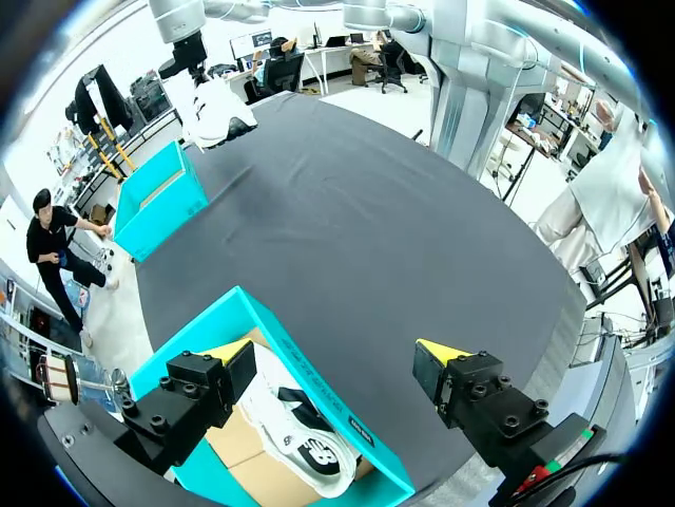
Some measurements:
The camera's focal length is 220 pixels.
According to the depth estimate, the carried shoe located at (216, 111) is 26.2 cm from the camera.
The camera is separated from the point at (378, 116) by 214.3 cm.
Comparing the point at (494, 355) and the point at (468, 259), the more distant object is the point at (468, 259).
